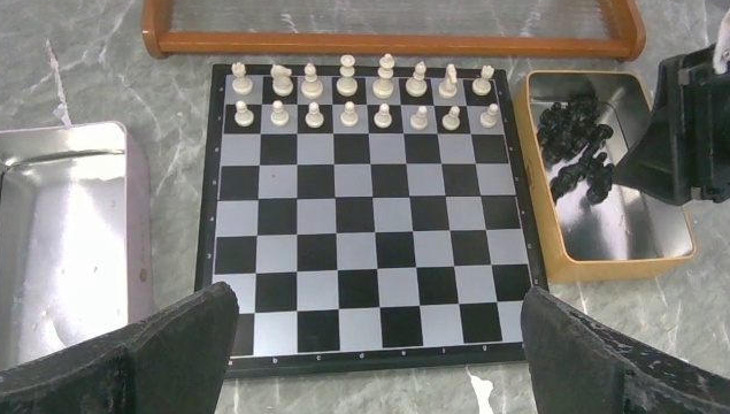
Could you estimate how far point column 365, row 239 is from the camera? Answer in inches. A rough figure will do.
~16 inches
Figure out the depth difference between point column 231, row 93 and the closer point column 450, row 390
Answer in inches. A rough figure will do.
~3 inches
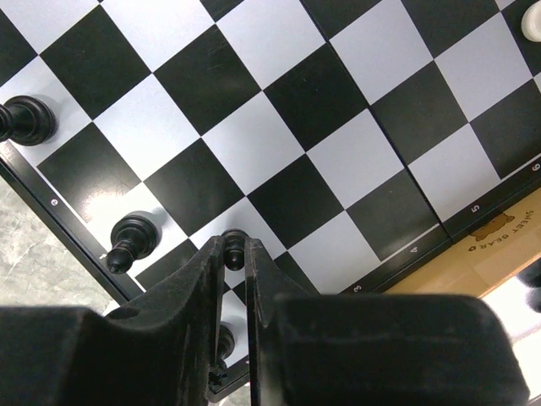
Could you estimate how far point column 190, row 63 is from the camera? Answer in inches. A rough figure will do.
~6 inches
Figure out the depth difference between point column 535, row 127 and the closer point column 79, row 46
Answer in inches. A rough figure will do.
~1 inch
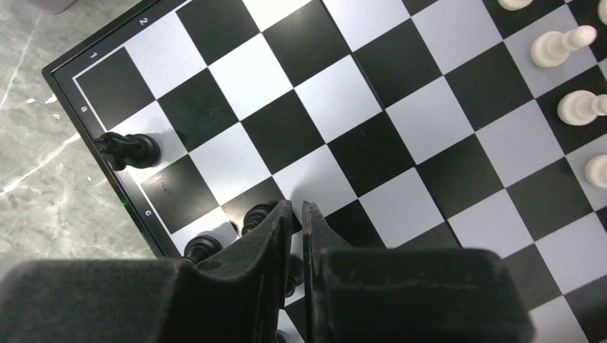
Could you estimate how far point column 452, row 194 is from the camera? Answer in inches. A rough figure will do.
~6 inches
